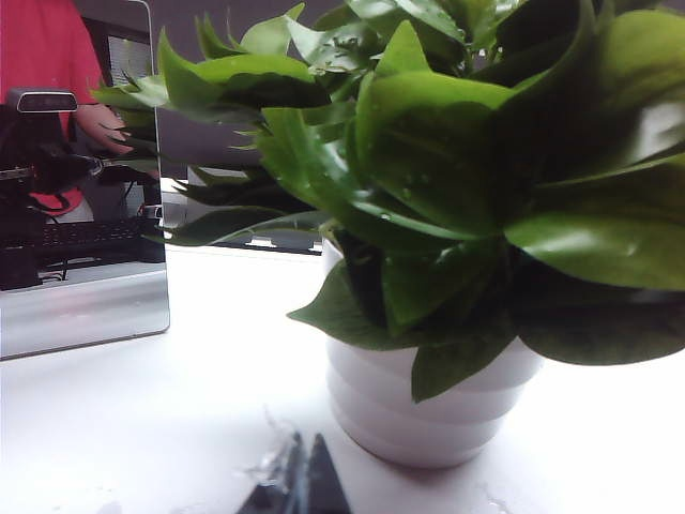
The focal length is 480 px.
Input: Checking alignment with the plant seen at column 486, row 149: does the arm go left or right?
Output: Right
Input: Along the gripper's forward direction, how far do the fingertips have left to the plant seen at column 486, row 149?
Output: 8.5 centimeters
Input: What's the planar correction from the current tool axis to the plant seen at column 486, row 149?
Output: 5.0 centimeters right, 3.6 centimeters up
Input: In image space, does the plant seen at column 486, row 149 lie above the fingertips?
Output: Yes
